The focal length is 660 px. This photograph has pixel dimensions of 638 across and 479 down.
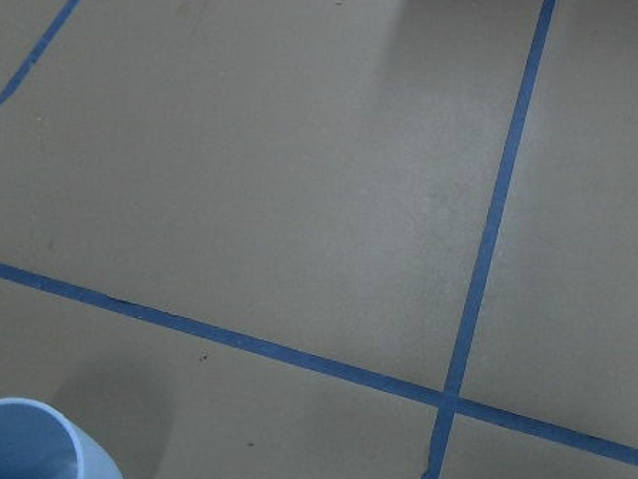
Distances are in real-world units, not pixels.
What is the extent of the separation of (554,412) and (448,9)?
35.0 cm

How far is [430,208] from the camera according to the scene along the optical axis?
1.561ft

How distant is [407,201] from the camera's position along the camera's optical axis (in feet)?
1.575

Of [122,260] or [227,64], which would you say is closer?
[122,260]

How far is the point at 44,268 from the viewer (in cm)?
47.1

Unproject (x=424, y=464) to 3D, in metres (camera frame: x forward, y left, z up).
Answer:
(0.393, -0.064, -0.135)

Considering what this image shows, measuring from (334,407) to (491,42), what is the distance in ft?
1.086

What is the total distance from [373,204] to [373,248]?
0.036 meters

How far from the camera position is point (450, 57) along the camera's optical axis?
0.542m

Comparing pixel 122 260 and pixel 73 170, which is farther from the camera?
pixel 73 170

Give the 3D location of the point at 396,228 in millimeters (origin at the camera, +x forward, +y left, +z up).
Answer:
(470, -55, 8)

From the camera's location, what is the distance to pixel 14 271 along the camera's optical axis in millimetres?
471

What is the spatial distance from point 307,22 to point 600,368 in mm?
364

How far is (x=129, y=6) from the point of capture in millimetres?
589

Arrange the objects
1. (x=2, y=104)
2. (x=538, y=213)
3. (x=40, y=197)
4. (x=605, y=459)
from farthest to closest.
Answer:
(x=2, y=104), (x=40, y=197), (x=538, y=213), (x=605, y=459)

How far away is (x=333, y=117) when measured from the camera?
519 mm

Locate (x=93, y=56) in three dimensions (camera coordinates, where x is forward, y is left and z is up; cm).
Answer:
(56.4, 18.7, 15.3)

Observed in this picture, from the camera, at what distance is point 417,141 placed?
0.504m

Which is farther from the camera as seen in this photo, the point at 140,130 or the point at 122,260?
the point at 140,130

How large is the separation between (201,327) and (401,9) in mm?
323

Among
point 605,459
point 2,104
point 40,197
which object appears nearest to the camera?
point 605,459

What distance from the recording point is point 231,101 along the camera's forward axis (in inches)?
20.97

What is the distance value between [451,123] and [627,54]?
0.541ft
